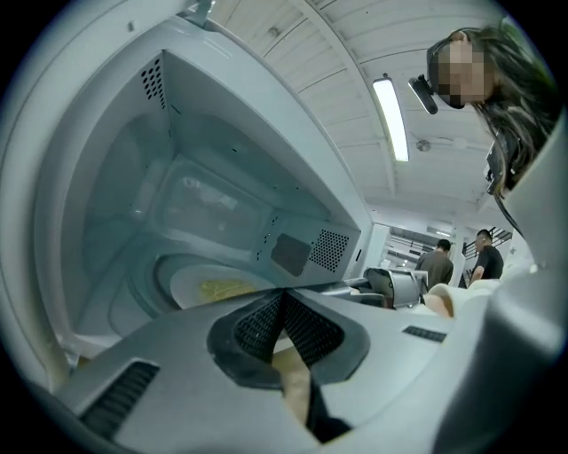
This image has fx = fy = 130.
- In this picture, how far from the camera is point (241, 314) (centimeters)?
- 6.6 cm
- Compute the depth of point (327, 223) in camera coordinates. Report lengths in centimeters.
- 25.6 cm
- From the camera, how far is point (319, 225) (centimeters)?
- 26.8 cm
- If you measured from the camera, would point (252, 269) or point (351, 130) be closer?
- Point (252, 269)
